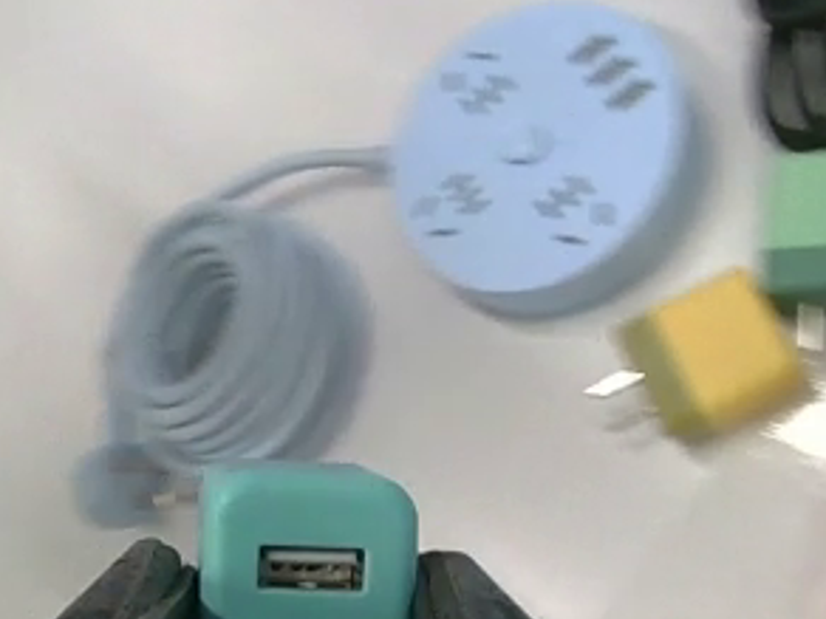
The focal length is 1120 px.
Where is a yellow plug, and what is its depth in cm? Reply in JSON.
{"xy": [714, 357], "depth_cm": 33.7}
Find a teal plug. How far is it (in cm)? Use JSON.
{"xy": [306, 549], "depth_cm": 12.9}
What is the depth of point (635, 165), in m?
0.362
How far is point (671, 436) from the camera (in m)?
0.365
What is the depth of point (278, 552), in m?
0.129
